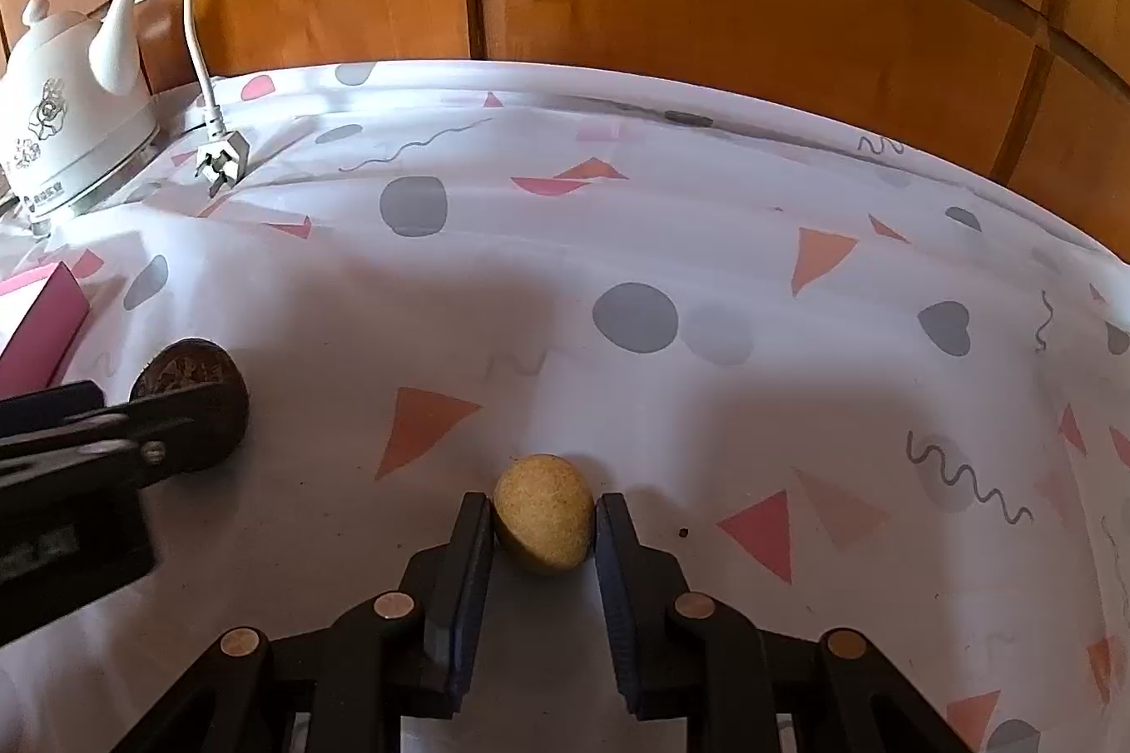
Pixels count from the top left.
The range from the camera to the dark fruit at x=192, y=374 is 0.129 m.
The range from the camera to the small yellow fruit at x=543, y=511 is 0.109 m.
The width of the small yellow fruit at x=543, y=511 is 0.023 m.
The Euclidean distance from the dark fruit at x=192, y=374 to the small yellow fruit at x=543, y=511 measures 0.111 m.
